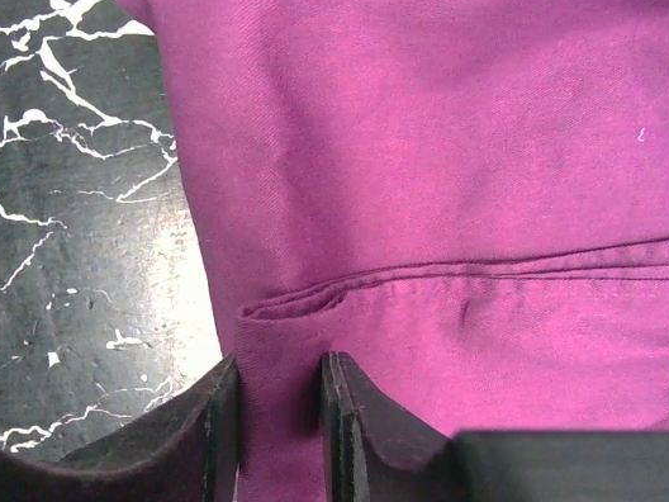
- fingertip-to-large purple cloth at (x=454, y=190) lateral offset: right 2.3in
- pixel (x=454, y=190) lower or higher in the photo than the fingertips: higher
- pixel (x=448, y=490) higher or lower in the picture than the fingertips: lower
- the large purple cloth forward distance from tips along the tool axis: 2.2in
